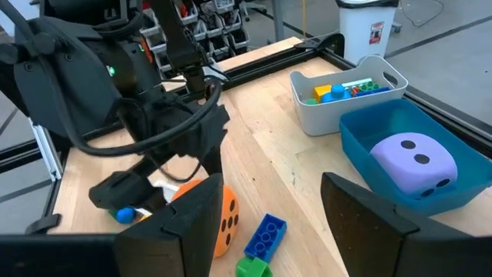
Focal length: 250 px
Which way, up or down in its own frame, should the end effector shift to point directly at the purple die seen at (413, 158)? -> It's down.
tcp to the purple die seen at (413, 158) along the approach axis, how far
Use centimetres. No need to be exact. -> Approx. 19cm.
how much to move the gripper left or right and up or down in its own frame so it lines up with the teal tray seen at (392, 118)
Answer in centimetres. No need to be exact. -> It's 25cm right and 6cm down.
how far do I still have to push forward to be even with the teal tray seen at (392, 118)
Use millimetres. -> Around 335mm forward.
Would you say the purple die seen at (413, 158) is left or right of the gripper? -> Easy: right.
